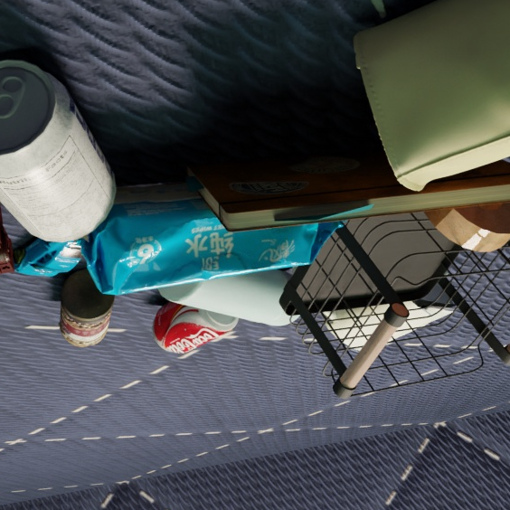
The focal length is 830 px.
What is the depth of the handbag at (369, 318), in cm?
106.0
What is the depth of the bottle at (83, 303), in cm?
90.2
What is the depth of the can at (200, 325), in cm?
98.3
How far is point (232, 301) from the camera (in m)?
0.867
